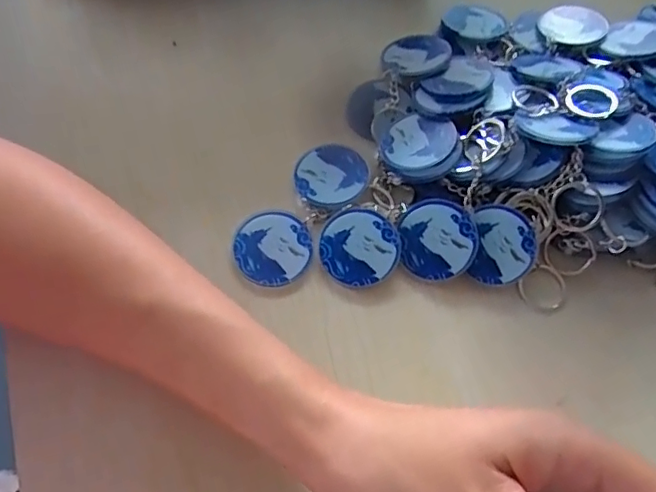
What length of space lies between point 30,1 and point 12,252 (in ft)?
0.747

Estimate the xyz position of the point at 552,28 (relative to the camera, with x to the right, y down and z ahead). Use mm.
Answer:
(136, -132, 346)

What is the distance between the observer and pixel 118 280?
22.0 cm

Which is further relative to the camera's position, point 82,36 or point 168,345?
point 82,36

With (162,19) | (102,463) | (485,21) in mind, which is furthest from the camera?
(162,19)

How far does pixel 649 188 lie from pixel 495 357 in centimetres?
11.4

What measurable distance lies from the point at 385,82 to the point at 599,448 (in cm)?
22.2

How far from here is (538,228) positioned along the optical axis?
0.944 feet

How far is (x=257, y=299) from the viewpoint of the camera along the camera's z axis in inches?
11.01

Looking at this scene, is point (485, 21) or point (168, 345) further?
point (485, 21)

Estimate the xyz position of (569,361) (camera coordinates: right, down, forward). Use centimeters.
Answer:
(11.8, 5.6, 27.9)

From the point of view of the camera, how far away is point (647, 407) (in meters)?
0.275

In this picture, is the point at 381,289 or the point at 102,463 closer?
the point at 102,463

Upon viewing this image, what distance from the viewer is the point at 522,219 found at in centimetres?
28.6

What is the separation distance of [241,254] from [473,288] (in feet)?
0.383

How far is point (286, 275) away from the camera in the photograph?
28.2 centimetres

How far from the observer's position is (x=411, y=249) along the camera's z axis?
287 mm

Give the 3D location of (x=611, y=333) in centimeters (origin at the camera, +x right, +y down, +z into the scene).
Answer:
(14.2, 4.4, 28.6)

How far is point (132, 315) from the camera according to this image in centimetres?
22.1

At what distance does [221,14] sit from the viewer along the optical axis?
0.385 metres

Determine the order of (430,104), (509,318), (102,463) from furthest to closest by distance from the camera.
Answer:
(430,104) > (509,318) > (102,463)

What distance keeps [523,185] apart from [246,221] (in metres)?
0.143

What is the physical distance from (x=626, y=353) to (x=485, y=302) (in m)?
0.075
